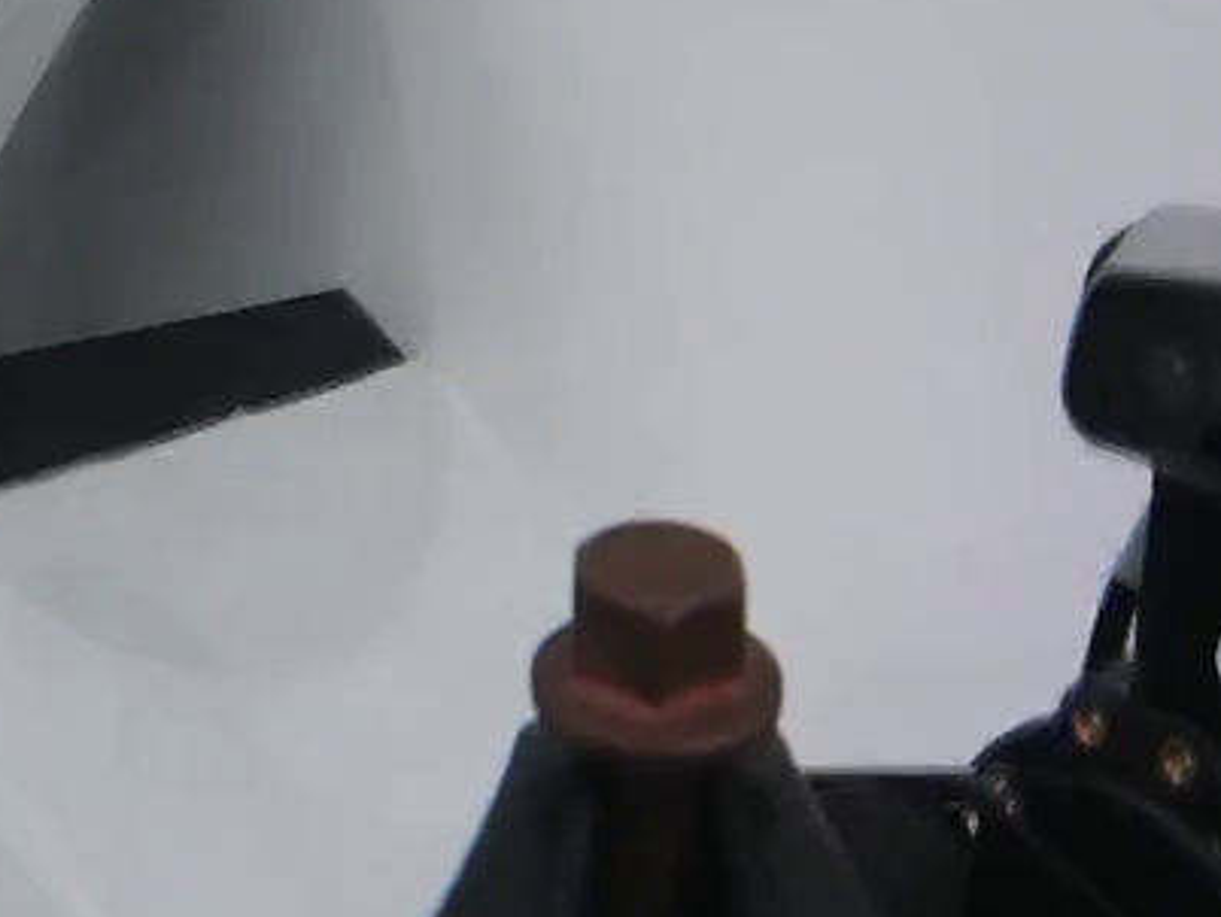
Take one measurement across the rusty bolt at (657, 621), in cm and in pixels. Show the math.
True size ≈ 1.6 cm
Edge pixels: (657, 523), (657, 751)
Size in pixels = 751 − 523 = 228 px
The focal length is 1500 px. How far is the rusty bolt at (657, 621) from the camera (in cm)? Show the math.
Distance = focal length × true size ÷ size in pixels = 1500 × 1.6 ÷ 228 = 10.5 cm
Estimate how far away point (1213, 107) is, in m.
0.45
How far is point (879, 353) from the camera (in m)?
0.52
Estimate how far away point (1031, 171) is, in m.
0.48
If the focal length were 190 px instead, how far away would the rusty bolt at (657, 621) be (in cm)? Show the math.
Distance = focal length × true size ÷ size in pixels = 190 × 1.6 ÷ 228 = 1.3 cm
